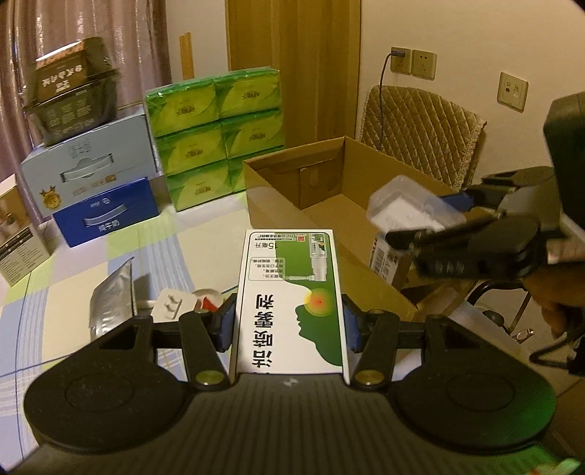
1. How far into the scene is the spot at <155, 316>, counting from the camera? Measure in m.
0.298 m
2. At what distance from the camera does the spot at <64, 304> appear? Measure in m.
0.328 m
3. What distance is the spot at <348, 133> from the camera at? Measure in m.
0.985 m
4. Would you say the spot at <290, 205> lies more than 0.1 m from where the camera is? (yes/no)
Yes
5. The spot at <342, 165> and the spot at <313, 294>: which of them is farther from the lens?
The spot at <342, 165>
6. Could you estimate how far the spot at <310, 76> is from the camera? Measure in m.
0.756 m
